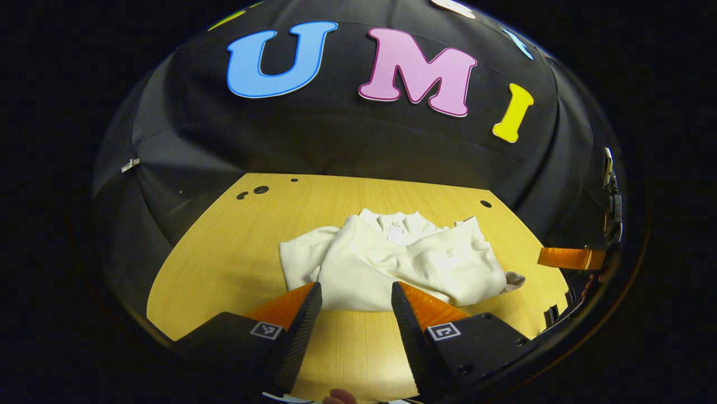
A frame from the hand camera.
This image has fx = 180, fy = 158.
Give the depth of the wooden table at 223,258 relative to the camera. About 11.9 in from the camera.
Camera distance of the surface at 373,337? Roughly 8.2 in from the viewpoint.
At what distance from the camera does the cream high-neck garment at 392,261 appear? Depth: 12.1 in.
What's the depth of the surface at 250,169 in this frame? Depth: 20.8 in.
